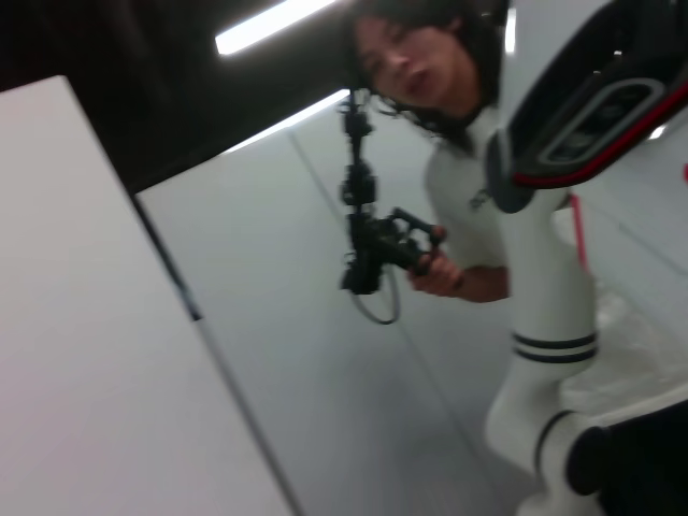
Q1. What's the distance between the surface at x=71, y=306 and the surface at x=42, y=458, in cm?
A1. 19.3 cm

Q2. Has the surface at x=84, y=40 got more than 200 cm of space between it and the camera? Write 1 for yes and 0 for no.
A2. 1

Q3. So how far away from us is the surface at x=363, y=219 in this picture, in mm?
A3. 1031 mm

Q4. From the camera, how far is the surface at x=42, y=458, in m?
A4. 0.811 m

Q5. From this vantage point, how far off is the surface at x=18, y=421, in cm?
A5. 81.6 cm

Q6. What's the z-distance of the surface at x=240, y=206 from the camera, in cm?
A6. 153.2 cm

